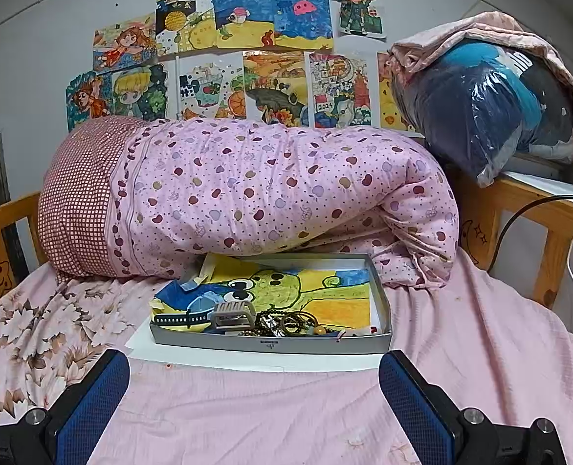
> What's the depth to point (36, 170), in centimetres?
106.0 centimetres, roughly.
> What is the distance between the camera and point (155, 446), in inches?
About 9.0 inches from the camera.
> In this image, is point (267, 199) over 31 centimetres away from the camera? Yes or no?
yes
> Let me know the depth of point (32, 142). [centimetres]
Roughly 101.7 centimetres.
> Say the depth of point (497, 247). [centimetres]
44.2 centimetres or so.
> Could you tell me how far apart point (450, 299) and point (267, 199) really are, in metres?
The distance is about 0.366 metres.
